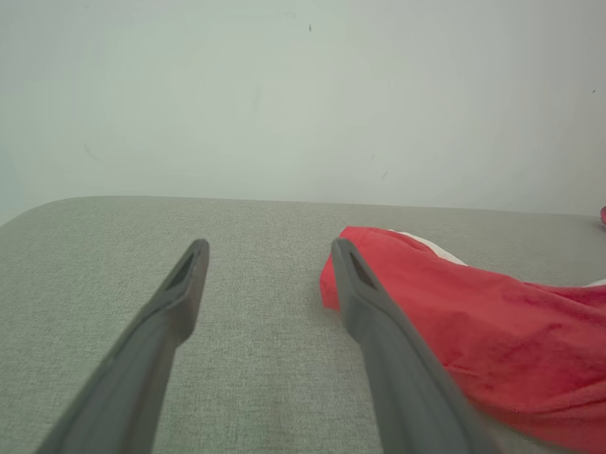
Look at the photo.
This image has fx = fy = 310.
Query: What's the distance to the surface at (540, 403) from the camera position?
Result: 195 millimeters.
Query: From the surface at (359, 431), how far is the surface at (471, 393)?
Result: 74 millimeters.
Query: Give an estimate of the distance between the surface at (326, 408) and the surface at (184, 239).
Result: 231 millimeters.
